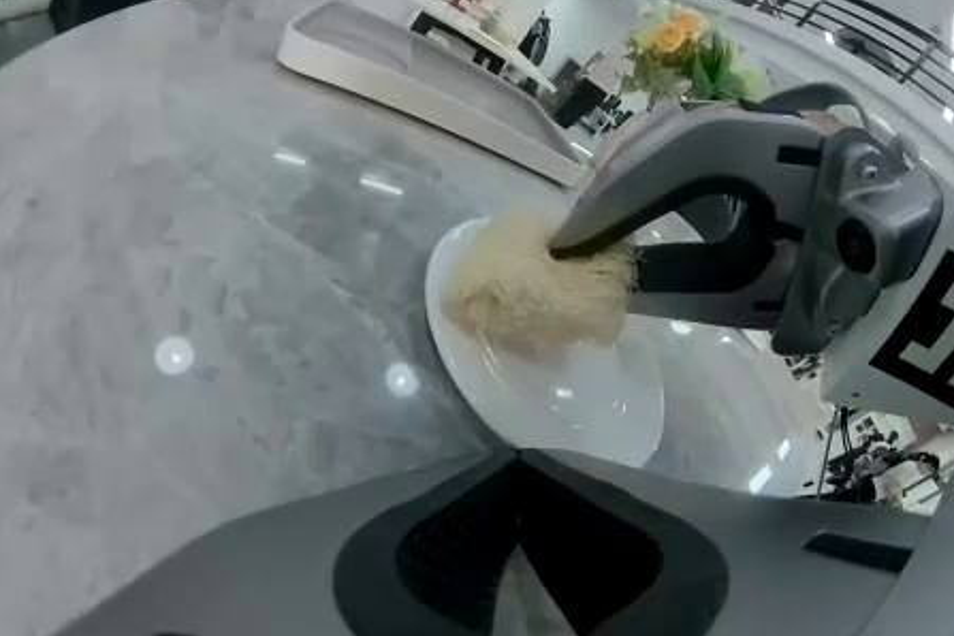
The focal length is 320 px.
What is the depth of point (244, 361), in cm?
7.9
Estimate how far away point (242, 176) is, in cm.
11.4
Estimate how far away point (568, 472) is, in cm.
8.6
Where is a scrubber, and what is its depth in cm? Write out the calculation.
Location: (528, 295)
Edges: (459, 256), (624, 320)
Apparent span = sqrt((624 - 459)^2 + (320 - 256)^2) = 177 px
Actual span: about 7.4 cm
Depth = focal length * actual span / apparent span = 320 * 7.4 / 177 = 13.4 cm
